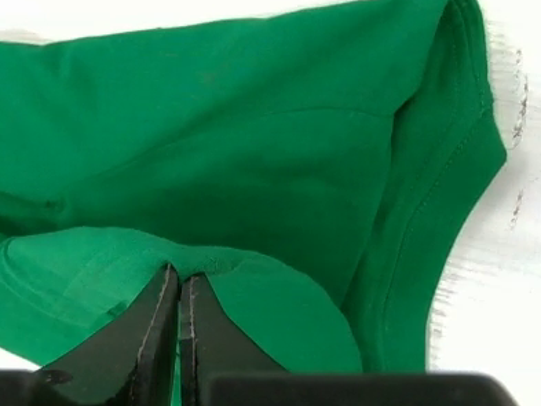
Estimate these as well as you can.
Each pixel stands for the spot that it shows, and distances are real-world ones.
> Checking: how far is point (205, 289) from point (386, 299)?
approx 5.3in
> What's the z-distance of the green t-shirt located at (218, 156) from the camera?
10.1in, roughly.
